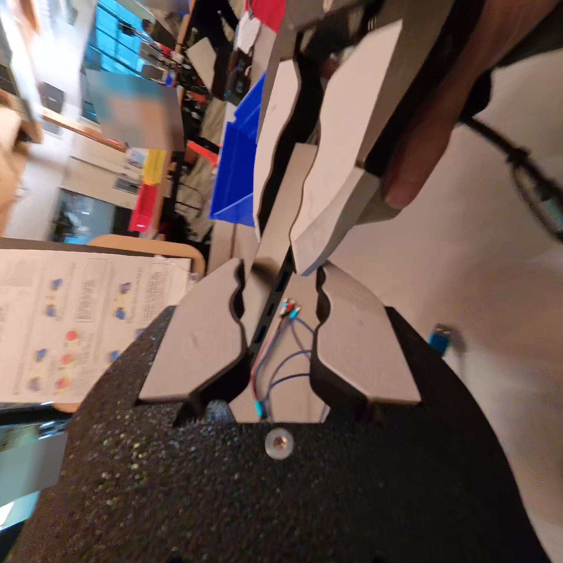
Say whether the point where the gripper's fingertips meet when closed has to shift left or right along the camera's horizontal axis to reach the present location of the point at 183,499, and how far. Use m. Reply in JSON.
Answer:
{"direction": "left", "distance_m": 0.017}

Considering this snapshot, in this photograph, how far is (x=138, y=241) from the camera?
501 mm

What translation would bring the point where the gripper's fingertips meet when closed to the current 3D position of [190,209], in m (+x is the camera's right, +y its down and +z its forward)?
(-1.623, -1.278, 4.067)

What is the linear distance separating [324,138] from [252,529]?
11.5 centimetres

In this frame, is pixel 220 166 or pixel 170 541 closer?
pixel 170 541

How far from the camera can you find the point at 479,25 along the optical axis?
0.079 metres

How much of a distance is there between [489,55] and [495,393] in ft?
0.659

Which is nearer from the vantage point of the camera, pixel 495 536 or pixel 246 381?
pixel 495 536

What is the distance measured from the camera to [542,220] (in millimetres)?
164

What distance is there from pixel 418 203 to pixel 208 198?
11.833 feet

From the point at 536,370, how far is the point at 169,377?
8.80 inches

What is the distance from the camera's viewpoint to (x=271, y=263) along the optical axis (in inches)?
4.96

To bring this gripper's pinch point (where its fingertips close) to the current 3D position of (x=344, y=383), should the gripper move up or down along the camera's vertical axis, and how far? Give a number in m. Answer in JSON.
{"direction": "down", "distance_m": 0.039}

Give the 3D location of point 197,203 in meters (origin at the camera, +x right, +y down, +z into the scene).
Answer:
(-1.382, -1.285, 3.899)

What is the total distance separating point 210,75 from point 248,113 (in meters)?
3.177

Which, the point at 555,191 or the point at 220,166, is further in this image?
the point at 220,166

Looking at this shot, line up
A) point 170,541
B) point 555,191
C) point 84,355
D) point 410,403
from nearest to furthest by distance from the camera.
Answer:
point 170,541, point 410,403, point 555,191, point 84,355

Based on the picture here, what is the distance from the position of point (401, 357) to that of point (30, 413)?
3.214ft

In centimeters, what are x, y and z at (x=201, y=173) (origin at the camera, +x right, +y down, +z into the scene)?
(-136.9, -186.4, 406.3)

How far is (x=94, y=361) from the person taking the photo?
1.449 feet

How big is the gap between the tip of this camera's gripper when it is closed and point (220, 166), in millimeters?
428

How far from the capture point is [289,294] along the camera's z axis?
1.274 feet

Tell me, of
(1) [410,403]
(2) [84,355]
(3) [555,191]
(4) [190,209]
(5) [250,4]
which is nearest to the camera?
(1) [410,403]

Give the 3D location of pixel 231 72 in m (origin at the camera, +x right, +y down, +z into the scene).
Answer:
(-0.139, -0.579, 0.655)

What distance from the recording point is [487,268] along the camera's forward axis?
18.8 cm

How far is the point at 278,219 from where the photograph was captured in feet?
0.409

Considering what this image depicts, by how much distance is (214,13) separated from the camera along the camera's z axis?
2568mm
